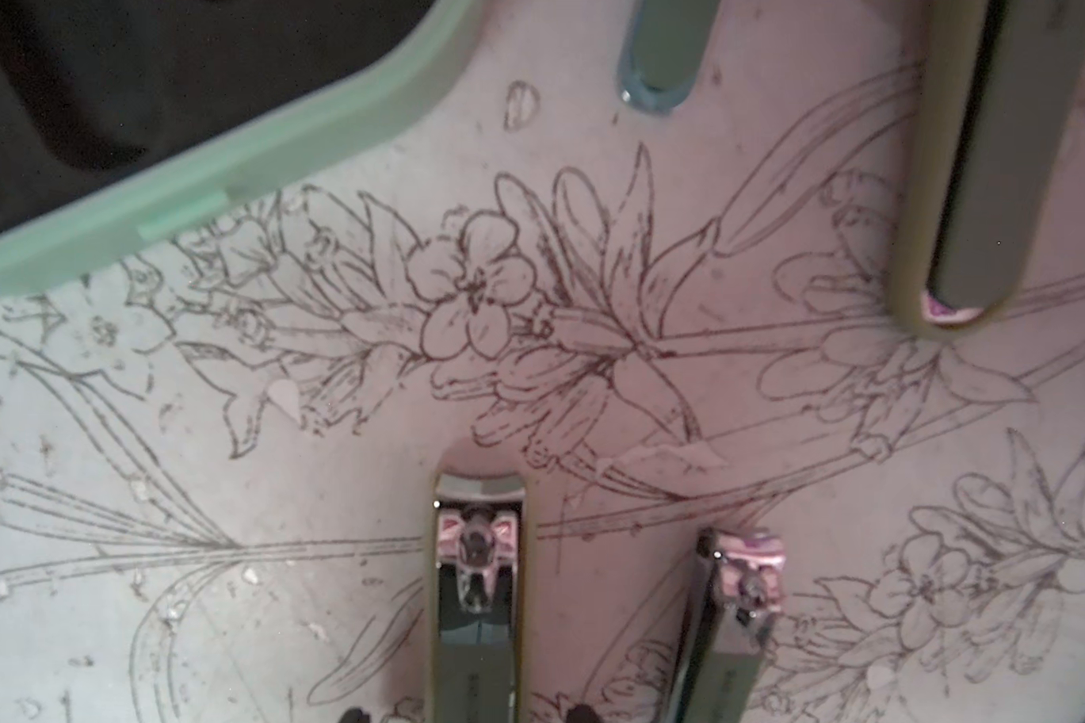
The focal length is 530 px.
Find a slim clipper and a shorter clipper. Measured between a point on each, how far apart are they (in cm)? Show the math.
Slim clipper: at (474, 670), depth ≈ 9.0 cm
Shorter clipper: at (720, 670), depth ≈ 9.4 cm
Gap in the image plane ≈ 4.3 cm
Depth gap = 9.4 − 9.0 = 0.4 cm
Total distance = √(gap in the image plane² + depth gap²) = √(4.3² + 0.4²) = 4.3 cm
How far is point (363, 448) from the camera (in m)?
0.09
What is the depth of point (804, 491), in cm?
9.8
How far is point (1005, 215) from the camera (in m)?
0.08
